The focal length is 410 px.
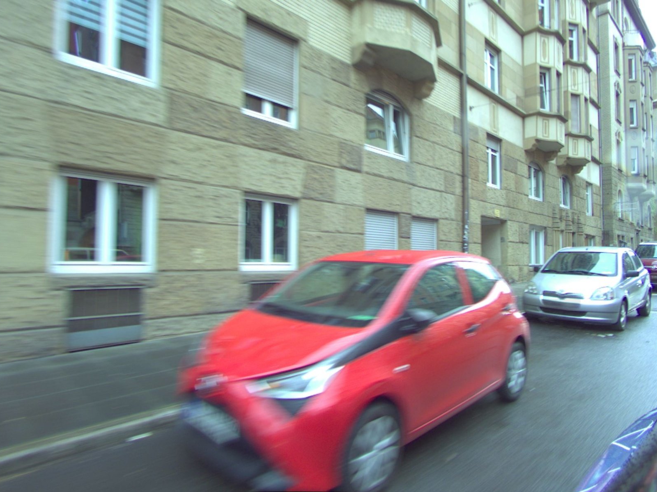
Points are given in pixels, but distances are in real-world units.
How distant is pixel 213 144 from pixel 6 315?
12.3ft

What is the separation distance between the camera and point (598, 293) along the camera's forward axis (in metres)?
7.75

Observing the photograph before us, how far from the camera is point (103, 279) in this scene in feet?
17.9

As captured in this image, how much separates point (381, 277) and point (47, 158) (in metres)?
4.46

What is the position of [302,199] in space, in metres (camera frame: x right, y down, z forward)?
(-0.54, -0.91, 8.17)

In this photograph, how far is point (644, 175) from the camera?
30191mm

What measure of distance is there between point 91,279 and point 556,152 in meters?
18.8

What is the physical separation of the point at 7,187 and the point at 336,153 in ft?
19.7

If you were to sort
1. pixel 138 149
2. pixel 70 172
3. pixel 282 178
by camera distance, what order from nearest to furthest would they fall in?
pixel 70 172 < pixel 138 149 < pixel 282 178

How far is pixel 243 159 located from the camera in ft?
23.4

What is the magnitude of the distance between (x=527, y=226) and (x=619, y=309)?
30.6 feet

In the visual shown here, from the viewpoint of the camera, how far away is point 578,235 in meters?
21.5

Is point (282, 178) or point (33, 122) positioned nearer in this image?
point (33, 122)

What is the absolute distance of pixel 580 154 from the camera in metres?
19.4

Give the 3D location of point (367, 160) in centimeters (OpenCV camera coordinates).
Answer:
(90, -192, 961)

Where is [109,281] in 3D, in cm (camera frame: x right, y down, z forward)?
(-308, 49, 552)

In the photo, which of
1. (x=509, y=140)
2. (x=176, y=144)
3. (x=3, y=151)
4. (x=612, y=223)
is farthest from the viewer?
(x=612, y=223)

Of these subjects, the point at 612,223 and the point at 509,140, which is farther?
the point at 612,223

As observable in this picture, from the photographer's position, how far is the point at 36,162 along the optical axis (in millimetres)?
4916

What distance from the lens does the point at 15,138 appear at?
4.76 meters

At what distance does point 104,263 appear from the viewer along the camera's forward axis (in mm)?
5660

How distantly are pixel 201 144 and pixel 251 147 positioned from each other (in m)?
1.02

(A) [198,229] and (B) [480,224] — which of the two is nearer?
(A) [198,229]
